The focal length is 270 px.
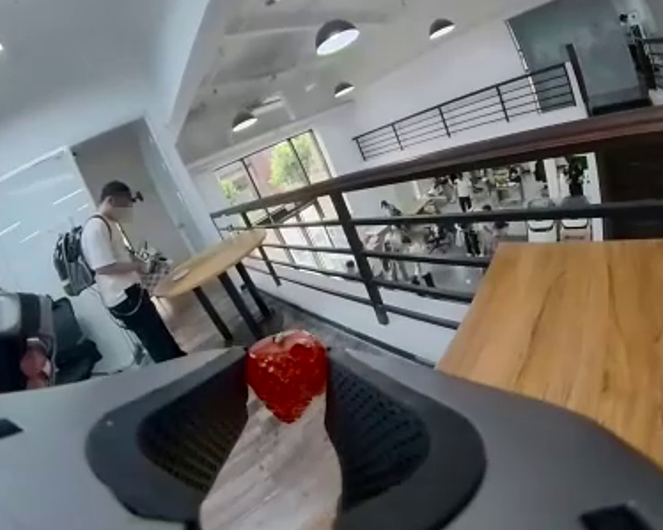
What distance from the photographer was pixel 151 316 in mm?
1395

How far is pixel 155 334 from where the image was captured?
1410 mm

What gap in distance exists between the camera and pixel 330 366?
107mm

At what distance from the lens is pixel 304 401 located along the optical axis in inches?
4.19
